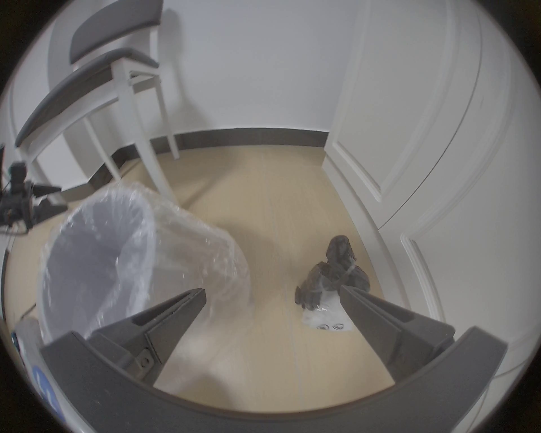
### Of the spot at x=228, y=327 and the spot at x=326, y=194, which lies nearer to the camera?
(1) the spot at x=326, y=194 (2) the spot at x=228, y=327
2

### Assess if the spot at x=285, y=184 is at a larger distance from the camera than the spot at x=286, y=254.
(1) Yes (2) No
1

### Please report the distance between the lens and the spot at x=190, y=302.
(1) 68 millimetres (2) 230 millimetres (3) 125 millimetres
1

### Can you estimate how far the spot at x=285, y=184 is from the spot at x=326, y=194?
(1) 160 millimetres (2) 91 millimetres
1

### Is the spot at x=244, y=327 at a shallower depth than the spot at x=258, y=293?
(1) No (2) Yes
2

